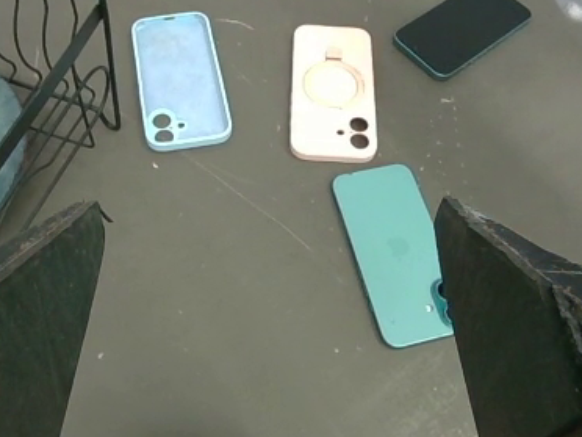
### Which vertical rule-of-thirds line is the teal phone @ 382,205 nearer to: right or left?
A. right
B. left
A.

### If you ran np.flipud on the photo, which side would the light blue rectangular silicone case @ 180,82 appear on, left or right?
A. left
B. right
A.

